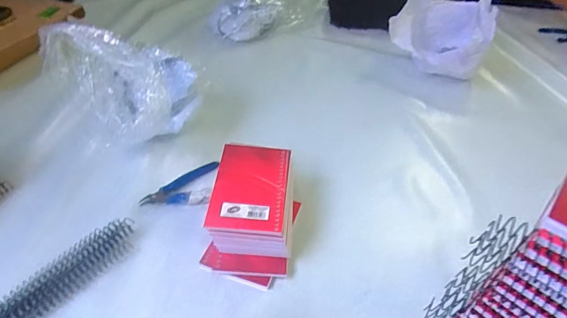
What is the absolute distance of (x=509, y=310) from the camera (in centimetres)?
25.8

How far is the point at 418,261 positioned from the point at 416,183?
139 mm

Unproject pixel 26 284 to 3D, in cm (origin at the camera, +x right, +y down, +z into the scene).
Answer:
(-26.3, 12.9, 39.2)

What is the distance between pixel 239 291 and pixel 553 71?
859 mm

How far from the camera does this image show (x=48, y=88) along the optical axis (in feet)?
1.770

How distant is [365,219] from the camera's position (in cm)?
48.7

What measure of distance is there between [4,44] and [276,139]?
0.522m

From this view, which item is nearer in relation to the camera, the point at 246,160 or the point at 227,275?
the point at 227,275

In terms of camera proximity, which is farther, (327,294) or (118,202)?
(118,202)

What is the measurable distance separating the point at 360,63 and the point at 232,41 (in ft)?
0.943

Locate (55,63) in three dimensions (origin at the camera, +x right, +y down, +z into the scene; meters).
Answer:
(-0.308, -0.129, 0.519)

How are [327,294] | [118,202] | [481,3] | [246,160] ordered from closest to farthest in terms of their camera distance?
[327,294] < [246,160] < [118,202] < [481,3]

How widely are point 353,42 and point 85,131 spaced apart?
63.1 cm

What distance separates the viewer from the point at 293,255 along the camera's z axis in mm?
438

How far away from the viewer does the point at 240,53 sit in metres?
0.829

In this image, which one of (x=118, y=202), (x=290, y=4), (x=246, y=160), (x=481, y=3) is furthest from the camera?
(x=290, y=4)

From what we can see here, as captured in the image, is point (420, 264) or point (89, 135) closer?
point (420, 264)

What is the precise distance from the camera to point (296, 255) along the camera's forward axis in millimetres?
439

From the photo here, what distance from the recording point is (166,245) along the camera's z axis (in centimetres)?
43.8

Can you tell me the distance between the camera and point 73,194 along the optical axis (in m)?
0.502

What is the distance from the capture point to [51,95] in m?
0.539

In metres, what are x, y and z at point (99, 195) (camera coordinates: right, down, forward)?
(-0.245, 0.048, 0.510)

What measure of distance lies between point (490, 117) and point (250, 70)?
0.465 m
